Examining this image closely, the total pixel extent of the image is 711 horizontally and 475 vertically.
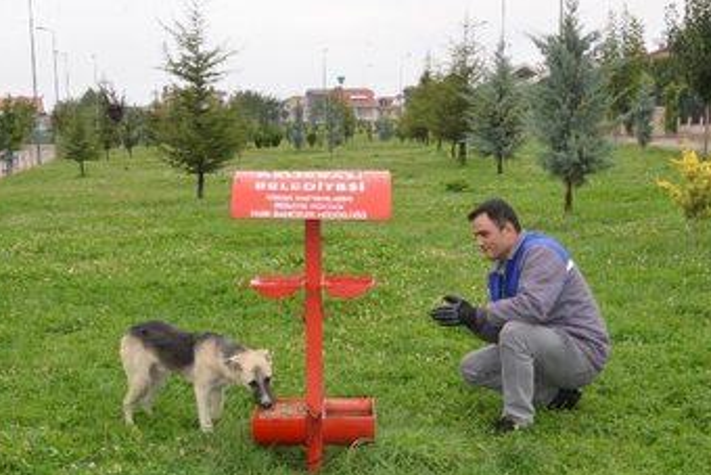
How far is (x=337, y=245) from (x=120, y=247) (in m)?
3.29

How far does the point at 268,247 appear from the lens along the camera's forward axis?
14.5 m

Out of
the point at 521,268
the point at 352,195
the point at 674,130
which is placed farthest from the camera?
the point at 674,130

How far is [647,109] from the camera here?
157ft

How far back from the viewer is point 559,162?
1781 centimetres

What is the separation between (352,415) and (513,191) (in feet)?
58.5

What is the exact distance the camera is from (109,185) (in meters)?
31.3

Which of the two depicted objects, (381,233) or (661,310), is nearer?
(661,310)

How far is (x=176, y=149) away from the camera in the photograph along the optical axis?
25.7 meters

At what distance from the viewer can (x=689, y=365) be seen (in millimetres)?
8129

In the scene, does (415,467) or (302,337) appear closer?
(415,467)

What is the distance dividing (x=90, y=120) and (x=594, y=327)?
49.6 meters

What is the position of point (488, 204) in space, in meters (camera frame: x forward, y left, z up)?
(6.70, -0.91, 0.22)

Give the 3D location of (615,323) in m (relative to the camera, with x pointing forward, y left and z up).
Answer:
(9.56, -2.55, -0.84)

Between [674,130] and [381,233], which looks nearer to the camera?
[381,233]

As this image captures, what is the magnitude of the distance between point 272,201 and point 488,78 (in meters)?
27.6

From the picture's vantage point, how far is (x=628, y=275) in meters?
11.9

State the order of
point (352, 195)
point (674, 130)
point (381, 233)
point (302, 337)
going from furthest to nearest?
point (674, 130) > point (381, 233) > point (302, 337) > point (352, 195)

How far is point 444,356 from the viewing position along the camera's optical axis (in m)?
8.60

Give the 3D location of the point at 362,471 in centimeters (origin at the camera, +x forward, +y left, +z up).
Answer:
(590, -4, -143)

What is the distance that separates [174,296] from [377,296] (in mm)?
2318

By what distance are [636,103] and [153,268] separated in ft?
131

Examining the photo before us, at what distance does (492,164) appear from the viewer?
35.6 metres
